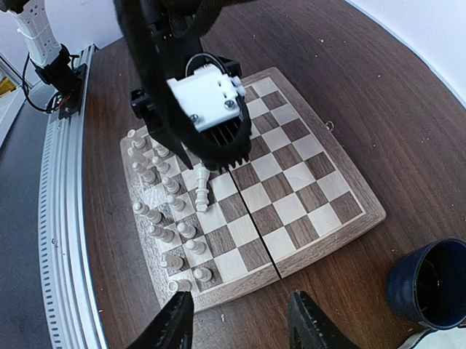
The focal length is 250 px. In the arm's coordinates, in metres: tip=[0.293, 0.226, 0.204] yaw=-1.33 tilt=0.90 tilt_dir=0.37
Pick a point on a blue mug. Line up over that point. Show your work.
Blue mug: at (426, 281)
Spot straight below the gripper: (267, 295)
Error right in the picture ≈ 0.198 m
Error up in the picture ≈ -0.012 m, after correcting for the viewing angle (in raw pixels, the point is above the landing spot)
Picture right, in the arm's axes = (cos(yaw), sin(yaw)) = (cos(-1.33), sin(-1.33)) = (0.238, -0.971)
Picture up, in the arm's axes = (-sin(yaw), cos(yaw)) = (0.971, 0.238)
Move = error right × picture right + error up × picture up = 0.198 × (0.238, -0.971) + (-0.012) × (0.971, 0.238) = (0.035, -0.195) m
New position = tip + move = (0.293, 0.226) + (0.035, -0.195) = (0.328, 0.031) m
Length of the move = √(0.035² + (-0.195)²) = 0.198 m
Lined up to begin with (within 0.02 m)? 0.198 ≥ 0.02, so no
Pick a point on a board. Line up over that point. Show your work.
Board: at (285, 209)
Spot straight below the gripper: (267, 295)
Error right in the picture ≈ 0.027 m
Error up in the picture ≈ 0.097 m
Picture right, in the arm's axes = (cos(yaw), sin(yaw)) = (cos(-1.33), sin(-1.33)) = (0.238, -0.971)
Picture up, in the arm's axes = (-sin(yaw), cos(yaw)) = (0.971, 0.238)
Move = error right × picture right + error up × picture up = 0.027 × (0.238, -0.971) + 0.097 × (0.971, 0.238) = (0.101, -0.003) m
New position = tip + move = (0.293, 0.226) + (0.101, -0.003) = (0.394, 0.223) m
Length of the move = √(0.101² + (-0.003)²) = 0.101 m
Lined up to begin with (within 0.02 m)? 0.101 ≥ 0.02, so no
